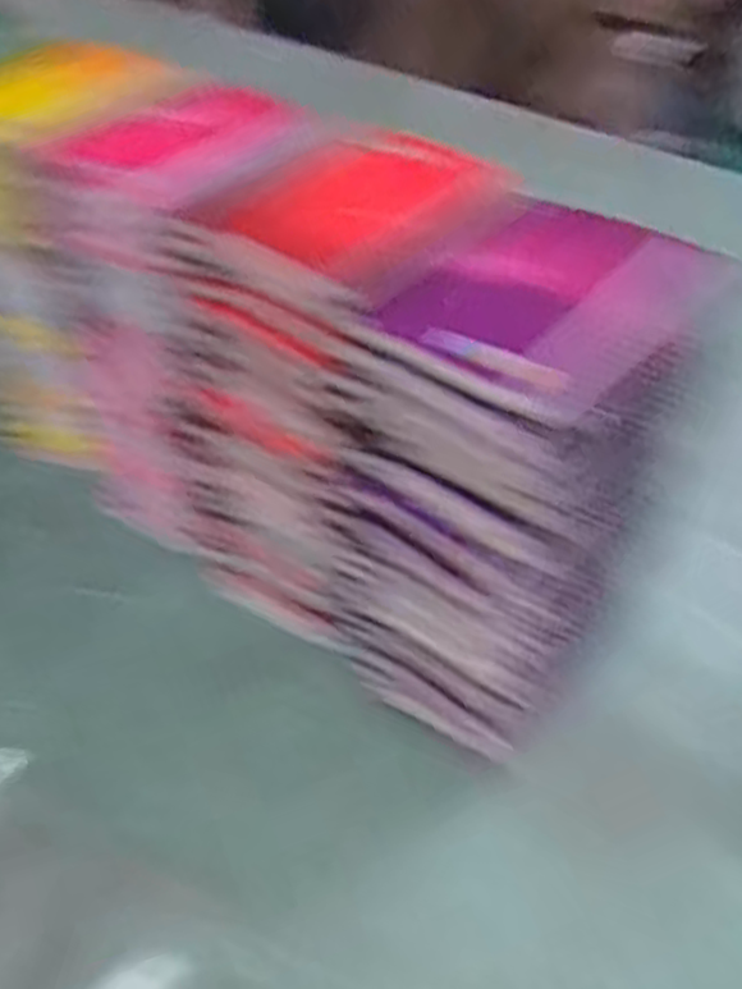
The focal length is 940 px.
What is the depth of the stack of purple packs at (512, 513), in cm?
47.0
